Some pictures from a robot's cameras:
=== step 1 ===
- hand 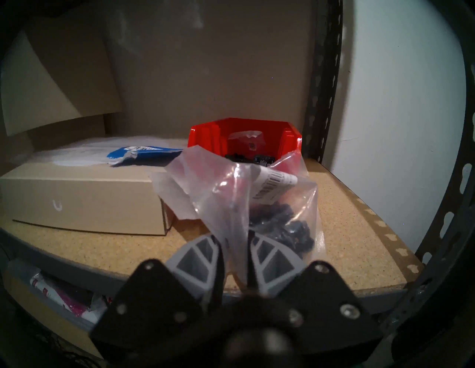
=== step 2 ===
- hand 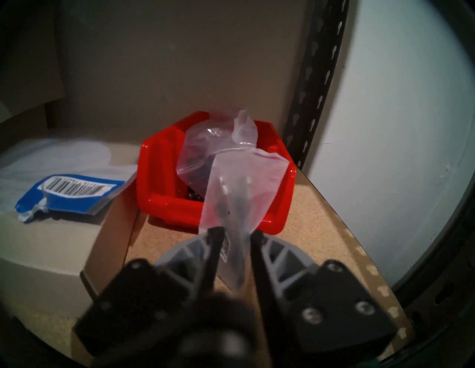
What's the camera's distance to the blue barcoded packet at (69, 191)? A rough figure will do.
Roughly 9 centimetres
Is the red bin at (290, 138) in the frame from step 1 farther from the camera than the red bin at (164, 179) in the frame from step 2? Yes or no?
Yes
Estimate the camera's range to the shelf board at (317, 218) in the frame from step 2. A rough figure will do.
Roughly 20 centimetres
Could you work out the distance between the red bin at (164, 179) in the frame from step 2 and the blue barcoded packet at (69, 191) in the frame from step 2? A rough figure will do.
Roughly 6 centimetres
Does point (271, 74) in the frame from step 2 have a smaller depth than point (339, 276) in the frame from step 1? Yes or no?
No
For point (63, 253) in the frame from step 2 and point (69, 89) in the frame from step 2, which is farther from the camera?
Point (69, 89) in the frame from step 2
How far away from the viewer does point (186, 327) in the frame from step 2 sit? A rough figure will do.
Roughly 5 centimetres
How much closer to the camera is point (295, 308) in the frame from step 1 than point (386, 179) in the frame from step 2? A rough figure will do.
36 centimetres
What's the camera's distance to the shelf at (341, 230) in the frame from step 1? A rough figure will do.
Roughly 15 centimetres
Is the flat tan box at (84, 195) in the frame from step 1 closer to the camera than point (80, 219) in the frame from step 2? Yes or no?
No
